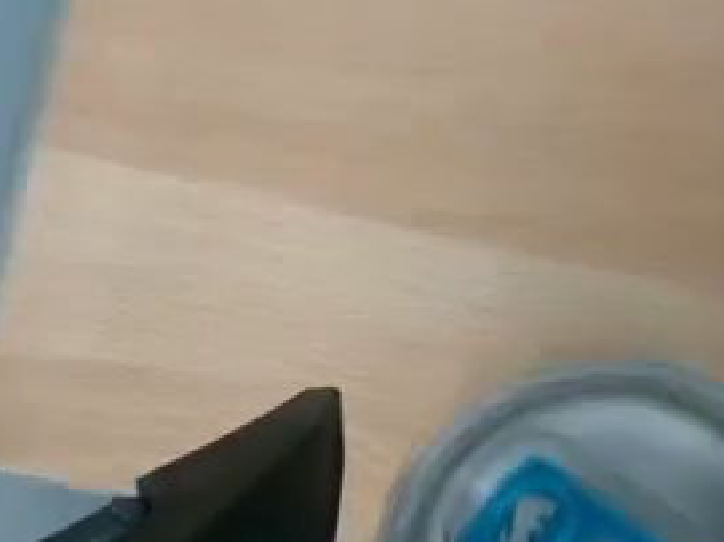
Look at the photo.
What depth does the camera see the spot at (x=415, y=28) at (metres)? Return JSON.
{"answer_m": 0.230}
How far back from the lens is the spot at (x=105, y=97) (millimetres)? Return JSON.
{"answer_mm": 243}
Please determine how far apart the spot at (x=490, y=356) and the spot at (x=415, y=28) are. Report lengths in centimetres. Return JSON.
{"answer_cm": 8.8}
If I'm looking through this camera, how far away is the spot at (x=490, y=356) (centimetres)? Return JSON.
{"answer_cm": 21.6}
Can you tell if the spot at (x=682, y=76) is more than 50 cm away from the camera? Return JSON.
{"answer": false}
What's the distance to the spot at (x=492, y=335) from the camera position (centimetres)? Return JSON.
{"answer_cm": 21.7}
